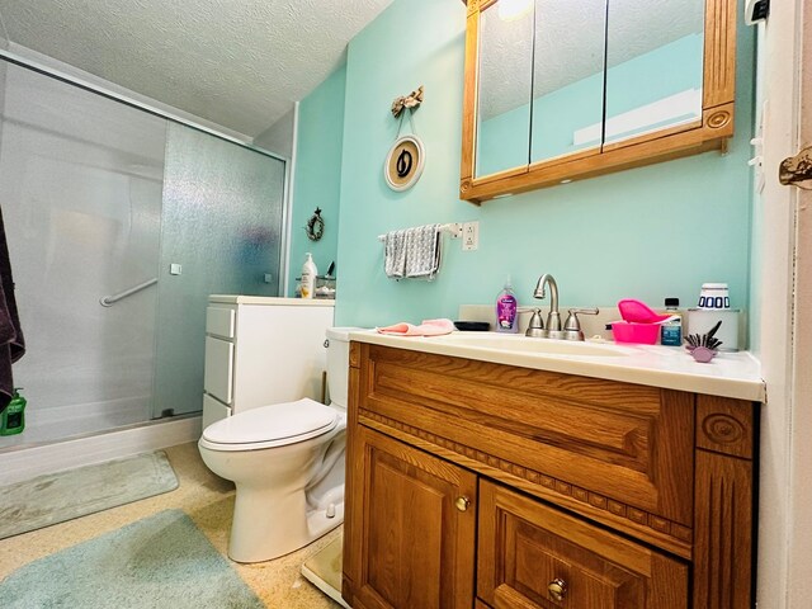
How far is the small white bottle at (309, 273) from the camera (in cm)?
195.0
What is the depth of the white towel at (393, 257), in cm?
151.8
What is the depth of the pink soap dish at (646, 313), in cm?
84.9
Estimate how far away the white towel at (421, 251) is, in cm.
140.0
